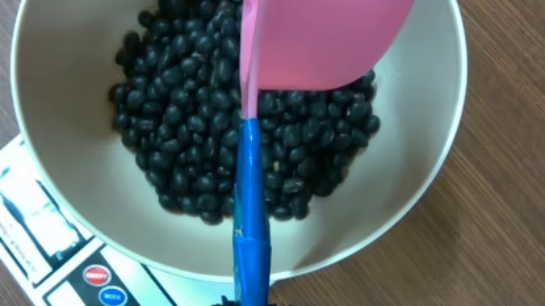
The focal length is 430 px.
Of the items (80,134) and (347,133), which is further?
(347,133)

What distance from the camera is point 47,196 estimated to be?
0.739ft

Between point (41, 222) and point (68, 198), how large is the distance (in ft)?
0.316

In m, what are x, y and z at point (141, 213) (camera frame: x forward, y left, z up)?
(0.182, 0.057, -0.026)

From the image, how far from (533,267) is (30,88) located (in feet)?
0.899

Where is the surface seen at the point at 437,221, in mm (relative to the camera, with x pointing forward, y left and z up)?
(251, -97, -40)

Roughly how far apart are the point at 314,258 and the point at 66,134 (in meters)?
0.110

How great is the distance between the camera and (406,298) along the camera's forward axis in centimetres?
24.2

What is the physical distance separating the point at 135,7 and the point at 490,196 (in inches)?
8.81

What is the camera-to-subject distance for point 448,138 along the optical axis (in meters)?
0.152

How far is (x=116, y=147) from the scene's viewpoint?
0.659 ft

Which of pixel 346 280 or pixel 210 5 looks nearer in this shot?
pixel 210 5

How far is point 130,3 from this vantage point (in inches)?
8.10

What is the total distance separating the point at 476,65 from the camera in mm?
271

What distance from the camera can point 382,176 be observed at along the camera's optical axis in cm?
18.4

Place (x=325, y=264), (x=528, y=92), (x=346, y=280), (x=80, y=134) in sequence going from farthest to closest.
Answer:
1. (x=528, y=92)
2. (x=346, y=280)
3. (x=80, y=134)
4. (x=325, y=264)

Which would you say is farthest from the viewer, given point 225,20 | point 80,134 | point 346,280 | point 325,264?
point 346,280

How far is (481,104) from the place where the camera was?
0.871 ft

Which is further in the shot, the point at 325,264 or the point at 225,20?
the point at 225,20

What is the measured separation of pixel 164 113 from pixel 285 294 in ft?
0.398

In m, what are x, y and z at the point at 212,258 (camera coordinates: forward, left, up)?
(0.162, 0.023, -0.041)

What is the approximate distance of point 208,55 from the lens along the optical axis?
0.201 meters

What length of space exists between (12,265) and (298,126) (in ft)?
0.561
